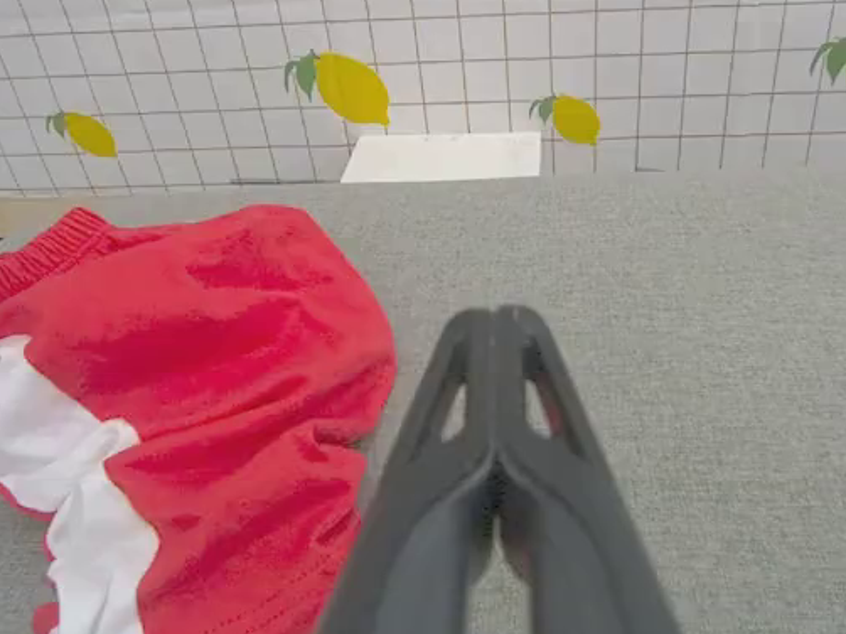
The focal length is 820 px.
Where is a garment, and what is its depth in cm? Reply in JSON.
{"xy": [150, 361], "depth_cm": 27.7}
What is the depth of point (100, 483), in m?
0.231
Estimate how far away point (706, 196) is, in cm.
42.2
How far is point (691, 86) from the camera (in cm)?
92.4
